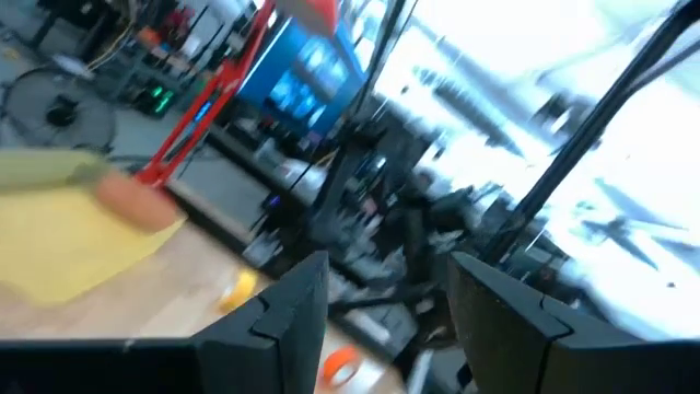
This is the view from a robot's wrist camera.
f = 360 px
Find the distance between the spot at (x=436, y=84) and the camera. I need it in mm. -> 4163 millimeters
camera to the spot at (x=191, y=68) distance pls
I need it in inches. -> 172.9 inches
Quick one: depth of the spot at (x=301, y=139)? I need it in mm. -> 1497 millimeters
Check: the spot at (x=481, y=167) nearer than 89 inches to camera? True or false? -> false
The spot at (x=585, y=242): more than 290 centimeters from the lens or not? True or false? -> true
